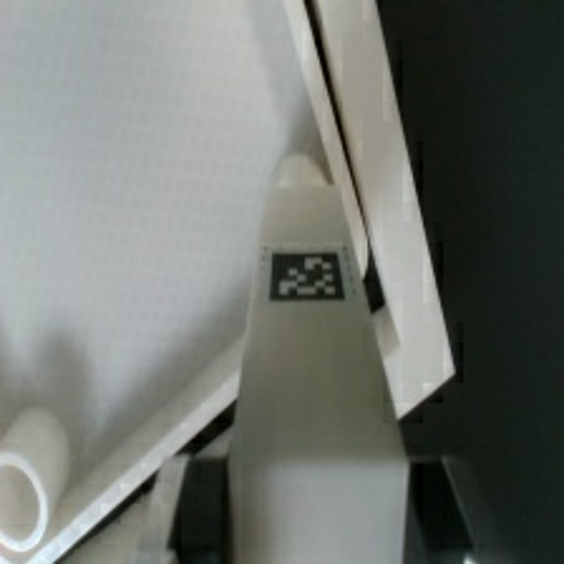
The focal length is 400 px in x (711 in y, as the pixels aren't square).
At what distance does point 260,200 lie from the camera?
20.0cm

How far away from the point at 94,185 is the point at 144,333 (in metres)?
0.049

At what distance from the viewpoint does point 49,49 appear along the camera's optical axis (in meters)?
0.185

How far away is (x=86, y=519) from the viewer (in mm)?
204

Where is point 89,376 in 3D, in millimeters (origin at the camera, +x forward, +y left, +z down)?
(216, 106, 30)

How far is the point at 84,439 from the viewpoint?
223 mm

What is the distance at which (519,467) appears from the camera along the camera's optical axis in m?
0.234

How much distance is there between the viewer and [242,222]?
0.202 meters

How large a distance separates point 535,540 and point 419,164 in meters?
0.156

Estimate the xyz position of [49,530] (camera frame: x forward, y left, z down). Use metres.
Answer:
(0.212, 0.126, 0.076)

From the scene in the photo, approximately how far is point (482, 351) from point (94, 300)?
0.209 metres

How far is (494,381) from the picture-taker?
223mm

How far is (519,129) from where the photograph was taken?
197 millimetres

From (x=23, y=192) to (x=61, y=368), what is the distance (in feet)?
0.181

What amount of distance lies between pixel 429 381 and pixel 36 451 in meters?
0.197

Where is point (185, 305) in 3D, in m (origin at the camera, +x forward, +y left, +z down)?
(0.210, 0.053, 0.008)

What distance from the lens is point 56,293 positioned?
0.679 ft

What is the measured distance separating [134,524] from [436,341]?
6.81 inches

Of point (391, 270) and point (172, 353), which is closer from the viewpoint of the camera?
point (391, 270)

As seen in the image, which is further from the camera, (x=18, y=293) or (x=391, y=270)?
(x=18, y=293)
